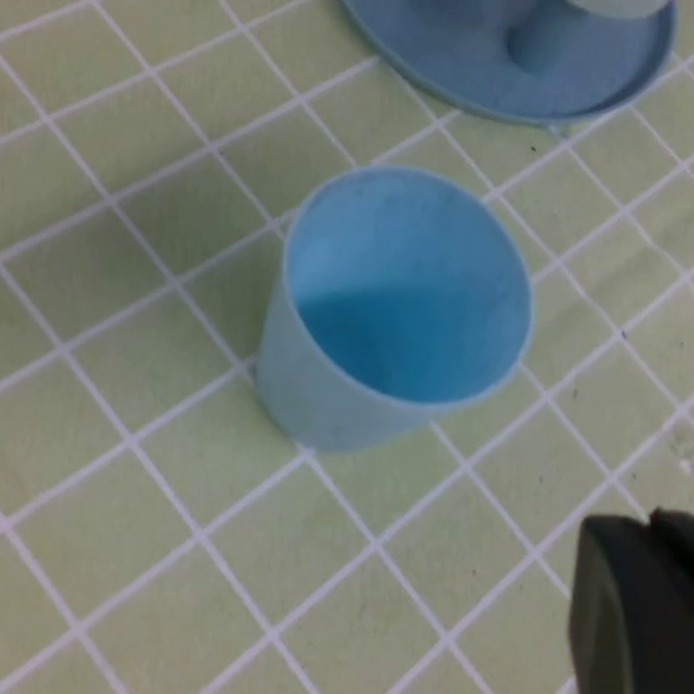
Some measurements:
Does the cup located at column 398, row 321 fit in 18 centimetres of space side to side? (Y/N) Y.
